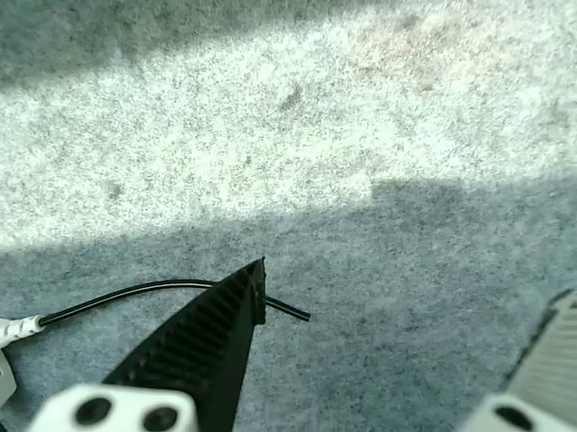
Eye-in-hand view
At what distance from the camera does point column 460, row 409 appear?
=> 21.3 centimeters
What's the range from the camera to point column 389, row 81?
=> 15.7 centimeters
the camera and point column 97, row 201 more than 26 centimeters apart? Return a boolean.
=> false
